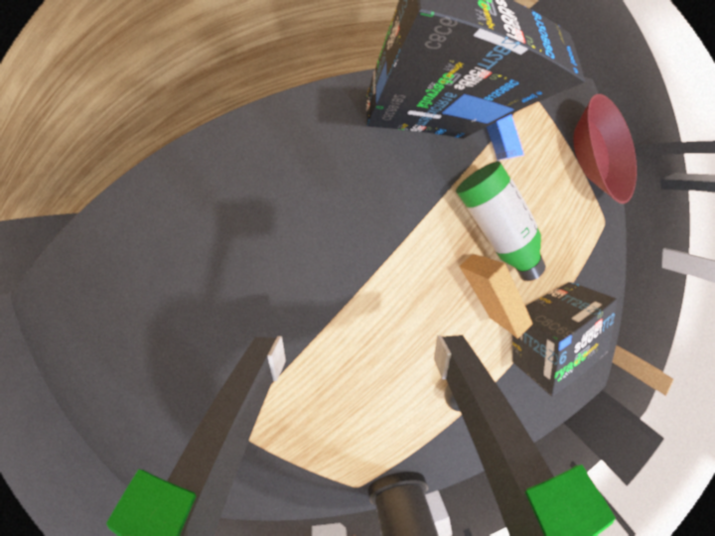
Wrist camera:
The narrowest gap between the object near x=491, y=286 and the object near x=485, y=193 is 0.5 inches.
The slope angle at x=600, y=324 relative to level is 0°.
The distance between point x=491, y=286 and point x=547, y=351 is 3.9 inches.
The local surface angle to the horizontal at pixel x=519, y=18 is 0°.
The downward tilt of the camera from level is 77°.
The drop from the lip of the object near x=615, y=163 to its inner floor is 1.5 inches.
